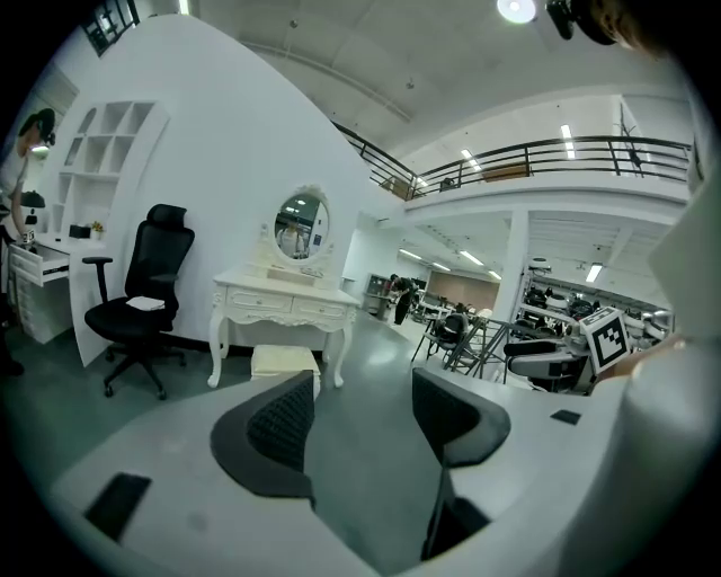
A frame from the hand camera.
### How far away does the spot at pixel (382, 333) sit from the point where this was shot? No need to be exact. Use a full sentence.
The z-distance from the camera to the spot at pixel (382, 333) is 3.3 m.

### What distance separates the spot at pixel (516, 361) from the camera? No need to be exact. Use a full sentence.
In camera coordinates, the spot at pixel (516, 361) has a depth of 0.2 m.

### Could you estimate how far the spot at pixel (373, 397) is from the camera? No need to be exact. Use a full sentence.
The spot at pixel (373, 397) is at a depth of 1.3 m.

